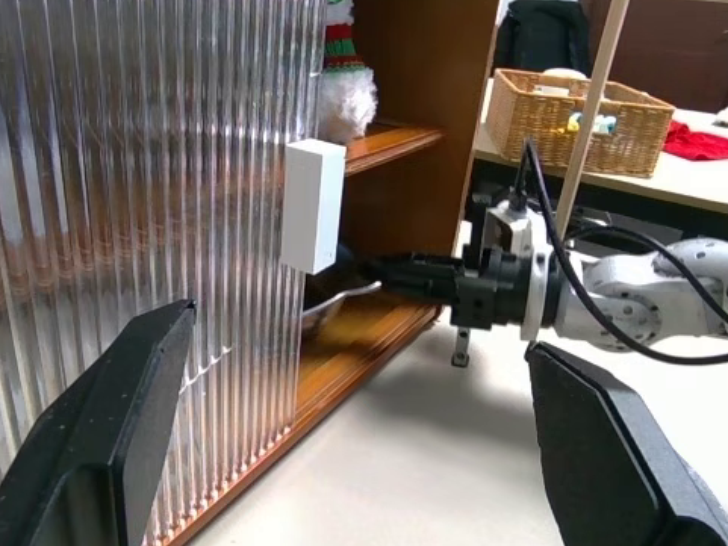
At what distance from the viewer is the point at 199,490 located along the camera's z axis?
27.4 cm

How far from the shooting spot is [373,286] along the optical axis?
0.462 metres

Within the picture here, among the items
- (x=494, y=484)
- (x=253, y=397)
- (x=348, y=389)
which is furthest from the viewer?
(x=348, y=389)

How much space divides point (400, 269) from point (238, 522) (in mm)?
205

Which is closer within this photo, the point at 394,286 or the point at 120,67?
the point at 120,67

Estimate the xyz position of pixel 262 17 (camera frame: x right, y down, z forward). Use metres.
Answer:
(-0.037, -0.094, 0.219)

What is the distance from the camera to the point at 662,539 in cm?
7.2

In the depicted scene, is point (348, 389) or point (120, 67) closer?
point (120, 67)

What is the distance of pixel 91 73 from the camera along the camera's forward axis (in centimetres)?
16.4

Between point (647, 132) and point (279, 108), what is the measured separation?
39.78 inches

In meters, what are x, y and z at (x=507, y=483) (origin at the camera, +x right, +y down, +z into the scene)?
(0.084, 0.124, 0.350)

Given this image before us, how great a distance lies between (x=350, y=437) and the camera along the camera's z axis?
370 millimetres

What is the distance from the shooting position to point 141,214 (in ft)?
0.643

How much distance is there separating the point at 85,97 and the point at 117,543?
13.5 cm

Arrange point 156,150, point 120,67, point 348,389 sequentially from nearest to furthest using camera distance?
point 120,67, point 156,150, point 348,389

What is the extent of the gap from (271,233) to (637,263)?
24.5cm

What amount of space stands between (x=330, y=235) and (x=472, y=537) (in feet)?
0.578

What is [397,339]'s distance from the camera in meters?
0.453

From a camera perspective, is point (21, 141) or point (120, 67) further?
point (120, 67)

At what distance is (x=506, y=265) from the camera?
39.8cm

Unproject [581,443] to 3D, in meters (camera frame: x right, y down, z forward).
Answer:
(0.033, 0.026, 0.090)

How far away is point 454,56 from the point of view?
43.3cm

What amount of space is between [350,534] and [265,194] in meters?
0.179
